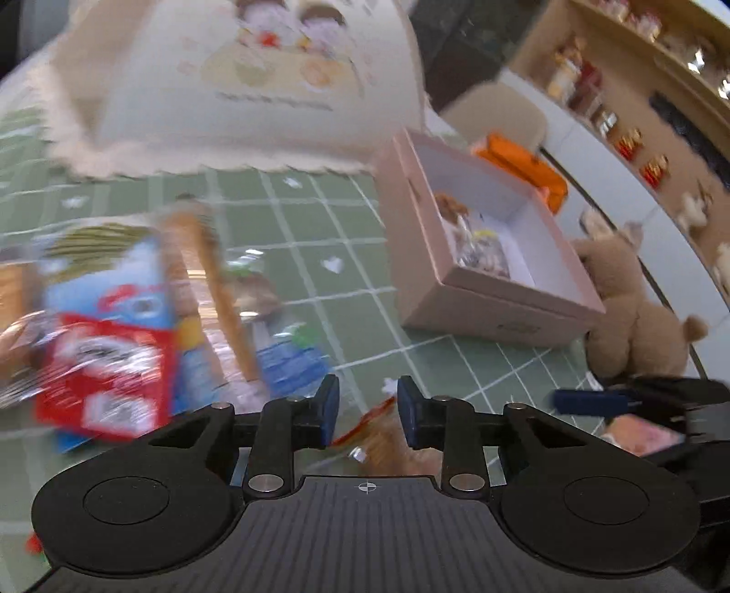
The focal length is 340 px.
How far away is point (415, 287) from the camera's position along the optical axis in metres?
0.241

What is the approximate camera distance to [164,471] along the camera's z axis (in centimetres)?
5.7

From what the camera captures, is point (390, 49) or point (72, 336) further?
point (390, 49)

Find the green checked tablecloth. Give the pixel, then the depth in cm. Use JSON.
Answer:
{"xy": [320, 228], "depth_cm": 27.5}

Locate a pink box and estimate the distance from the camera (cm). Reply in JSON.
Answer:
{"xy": [479, 315], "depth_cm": 24.4}

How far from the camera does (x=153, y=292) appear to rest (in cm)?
17.1

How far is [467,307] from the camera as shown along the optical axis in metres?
0.233

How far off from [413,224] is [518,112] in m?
1.175

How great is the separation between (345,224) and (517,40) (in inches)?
57.31

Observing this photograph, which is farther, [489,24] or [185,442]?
[489,24]

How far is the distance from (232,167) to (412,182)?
161 millimetres

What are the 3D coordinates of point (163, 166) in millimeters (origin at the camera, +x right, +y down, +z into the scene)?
(-178, -119, 244)

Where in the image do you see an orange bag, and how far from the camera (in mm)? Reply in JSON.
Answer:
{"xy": [525, 164], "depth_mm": 409}

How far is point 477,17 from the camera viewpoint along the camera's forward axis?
1194 millimetres

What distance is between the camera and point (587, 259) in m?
0.360

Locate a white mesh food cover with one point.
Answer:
(256,78)

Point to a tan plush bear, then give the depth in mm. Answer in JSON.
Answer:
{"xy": [639, 310], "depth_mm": 294}

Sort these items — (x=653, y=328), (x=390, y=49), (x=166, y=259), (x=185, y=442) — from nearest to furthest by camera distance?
(x=185, y=442) → (x=166, y=259) → (x=653, y=328) → (x=390, y=49)

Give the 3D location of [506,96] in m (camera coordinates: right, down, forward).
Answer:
(0.549, -0.806, 1.077)

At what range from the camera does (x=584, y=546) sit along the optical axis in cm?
3.7

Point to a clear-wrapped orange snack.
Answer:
(383, 440)

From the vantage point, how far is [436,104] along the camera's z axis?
1.540 m

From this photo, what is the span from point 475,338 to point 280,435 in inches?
8.87
